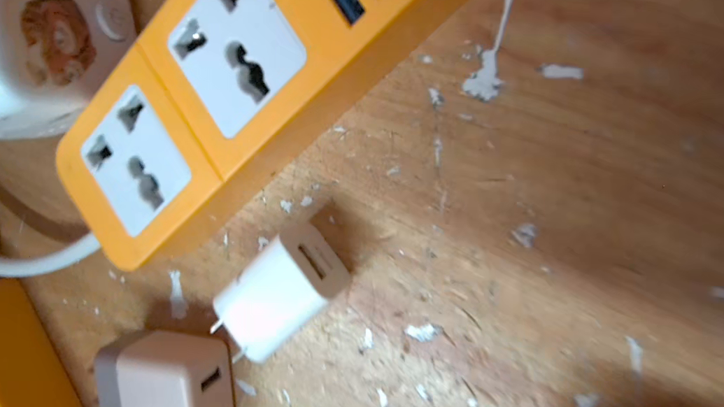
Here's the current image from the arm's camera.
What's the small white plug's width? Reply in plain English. From the image, the width of the small white plug is estimated at 1.0 inches.
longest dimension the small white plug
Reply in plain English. The estimate for the length of the small white plug is 1.6 inches.
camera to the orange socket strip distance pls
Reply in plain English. The orange socket strip lies at roughly 4.9 inches from the camera.
